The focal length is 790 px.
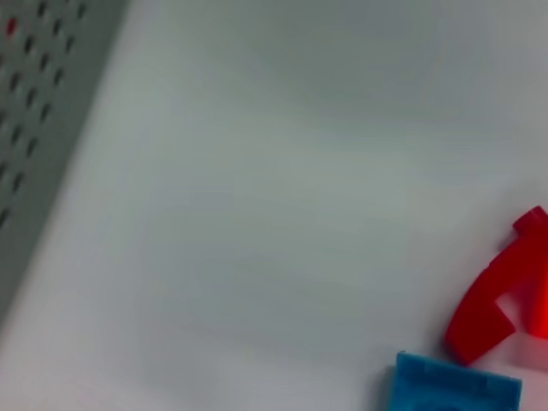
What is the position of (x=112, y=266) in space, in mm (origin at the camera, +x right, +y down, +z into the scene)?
(-48, 18, 237)

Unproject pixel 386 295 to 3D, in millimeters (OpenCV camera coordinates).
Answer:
(32, 25, 227)

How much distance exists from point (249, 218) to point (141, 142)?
1.67 inches

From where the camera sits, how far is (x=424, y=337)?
223 millimetres

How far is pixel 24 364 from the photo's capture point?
23.2 centimetres

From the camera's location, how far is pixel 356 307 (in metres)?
0.227

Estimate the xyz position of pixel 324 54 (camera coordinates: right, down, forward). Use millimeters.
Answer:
(16, -47, 247)

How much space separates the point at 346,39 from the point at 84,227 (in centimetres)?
10.0

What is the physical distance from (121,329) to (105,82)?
0.254 feet

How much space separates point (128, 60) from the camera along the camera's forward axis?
253 mm

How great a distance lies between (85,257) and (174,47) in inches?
2.86

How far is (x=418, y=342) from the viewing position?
0.223 meters

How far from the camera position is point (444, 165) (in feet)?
0.769

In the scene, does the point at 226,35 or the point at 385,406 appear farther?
the point at 226,35

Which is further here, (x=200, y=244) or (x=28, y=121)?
(x=200, y=244)

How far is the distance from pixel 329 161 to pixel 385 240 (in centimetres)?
2.9

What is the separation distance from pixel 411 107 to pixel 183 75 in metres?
0.072

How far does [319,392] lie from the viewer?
0.222 meters

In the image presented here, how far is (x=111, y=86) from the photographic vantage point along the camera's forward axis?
9.90 inches

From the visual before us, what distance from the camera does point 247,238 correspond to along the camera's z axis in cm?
23.5
